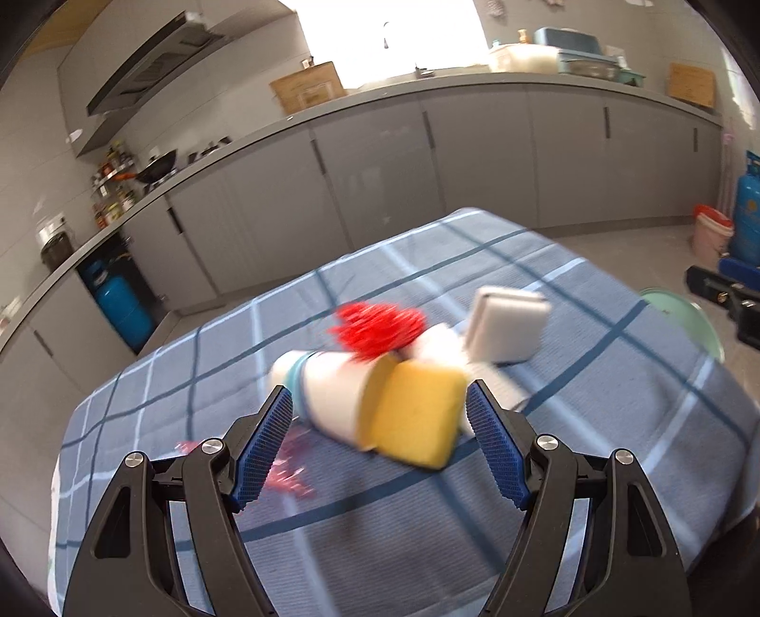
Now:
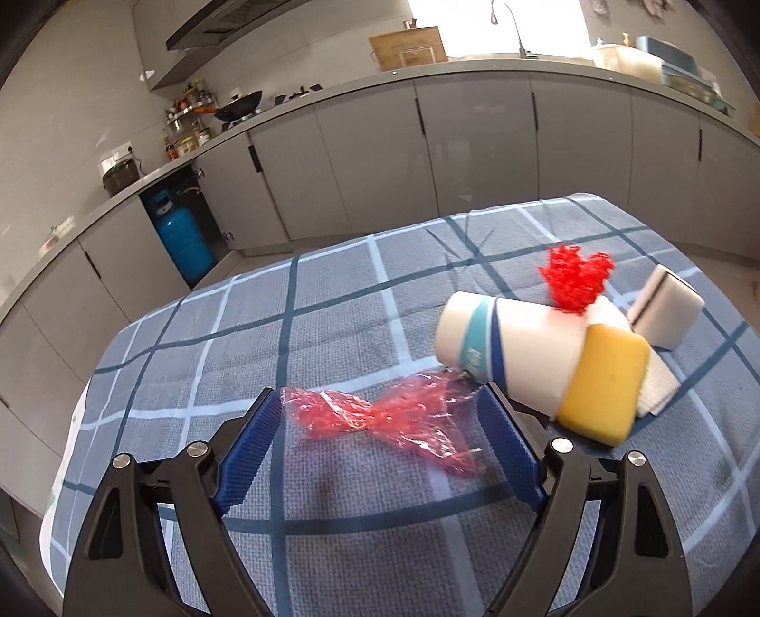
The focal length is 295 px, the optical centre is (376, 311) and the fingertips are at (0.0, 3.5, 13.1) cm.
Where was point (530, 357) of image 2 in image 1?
[329, 404]
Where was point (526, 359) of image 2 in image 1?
[326, 406]
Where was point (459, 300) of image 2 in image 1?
[282, 361]
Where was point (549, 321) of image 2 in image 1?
[341, 372]
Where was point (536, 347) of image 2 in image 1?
[332, 396]
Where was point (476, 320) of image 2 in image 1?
[289, 377]
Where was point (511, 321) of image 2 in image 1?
[314, 375]
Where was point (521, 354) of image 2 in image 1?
[323, 403]
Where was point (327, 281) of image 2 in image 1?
[221, 347]
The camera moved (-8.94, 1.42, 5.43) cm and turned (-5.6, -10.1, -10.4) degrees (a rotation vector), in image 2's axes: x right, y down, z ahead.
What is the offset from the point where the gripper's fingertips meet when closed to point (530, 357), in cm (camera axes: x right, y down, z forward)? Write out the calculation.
Same point in image 1: (329, 404)
Lens distortion: too large to triangulate
Depth ≈ 13.7 cm
Right of the camera ≈ 8.0 cm
Down from the camera ≈ 2.4 cm
Offset = (right, down, depth) − fingertips = (8.0, 2.4, 13.7) − (0.0, 3.5, 13.1) = (8.0, -1.1, 0.6) cm
Would closing now pinch that exact spot? no
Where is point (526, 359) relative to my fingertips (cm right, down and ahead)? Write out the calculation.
Same point in image 1: (326, 406)
Lens distortion: too large to triangulate
Depth ≈ 13.9 cm
Right of the camera ≈ 7.9 cm
Down from the camera ≈ 2.5 cm
Offset = (right, down, depth) − fingertips = (7.9, 2.5, 13.9) − (0.0, 3.5, 13.1) = (7.9, -1.0, 0.8) cm
Would closing now pinch that exact spot? no
